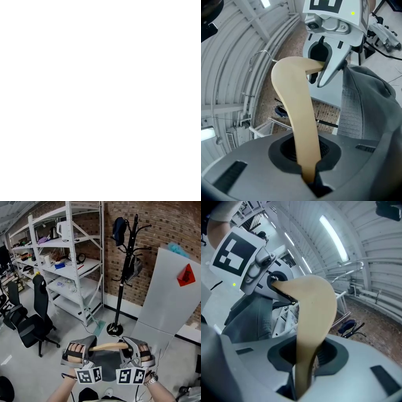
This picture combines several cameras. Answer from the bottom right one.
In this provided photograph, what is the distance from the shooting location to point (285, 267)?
135 mm

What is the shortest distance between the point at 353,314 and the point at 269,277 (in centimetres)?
175.8

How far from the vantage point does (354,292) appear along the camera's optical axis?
1.449m

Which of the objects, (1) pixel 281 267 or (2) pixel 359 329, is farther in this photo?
(2) pixel 359 329

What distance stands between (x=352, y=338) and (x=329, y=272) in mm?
2809

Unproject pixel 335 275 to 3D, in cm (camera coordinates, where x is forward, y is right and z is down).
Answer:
(185.0, 122.1, -95.4)

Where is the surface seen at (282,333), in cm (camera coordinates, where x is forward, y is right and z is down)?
(113.8, -40.6, 65.0)

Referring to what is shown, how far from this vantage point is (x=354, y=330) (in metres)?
0.536

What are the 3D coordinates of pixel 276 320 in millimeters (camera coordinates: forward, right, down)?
(2033, -917, 676)

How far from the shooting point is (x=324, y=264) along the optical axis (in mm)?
2476

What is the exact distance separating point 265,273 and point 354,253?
194.7 cm

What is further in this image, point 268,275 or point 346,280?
point 346,280

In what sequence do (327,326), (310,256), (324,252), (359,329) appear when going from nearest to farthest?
1. (327,326)
2. (359,329)
3. (324,252)
4. (310,256)

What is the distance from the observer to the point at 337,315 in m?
1.463

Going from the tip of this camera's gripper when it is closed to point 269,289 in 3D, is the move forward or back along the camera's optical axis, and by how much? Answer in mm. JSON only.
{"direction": "forward", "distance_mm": 33}

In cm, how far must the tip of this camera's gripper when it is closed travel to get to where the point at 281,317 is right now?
220.0

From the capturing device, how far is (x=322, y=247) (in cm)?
178.9

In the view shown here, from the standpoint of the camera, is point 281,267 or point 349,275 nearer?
point 281,267

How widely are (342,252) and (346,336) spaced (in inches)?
63.99

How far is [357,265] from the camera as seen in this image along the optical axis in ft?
3.370

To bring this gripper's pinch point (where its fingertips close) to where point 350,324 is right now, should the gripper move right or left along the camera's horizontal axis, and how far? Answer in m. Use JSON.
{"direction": "right", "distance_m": 0.693}

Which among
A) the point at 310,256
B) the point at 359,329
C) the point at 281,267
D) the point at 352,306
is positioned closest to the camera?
the point at 281,267

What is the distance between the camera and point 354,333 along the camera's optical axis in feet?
1.759

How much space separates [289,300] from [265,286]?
0.071 meters

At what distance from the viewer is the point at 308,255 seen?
3322 millimetres

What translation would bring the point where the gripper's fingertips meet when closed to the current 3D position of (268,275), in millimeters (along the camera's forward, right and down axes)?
(28, -92, -118)

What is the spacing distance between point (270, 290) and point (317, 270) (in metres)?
4.028
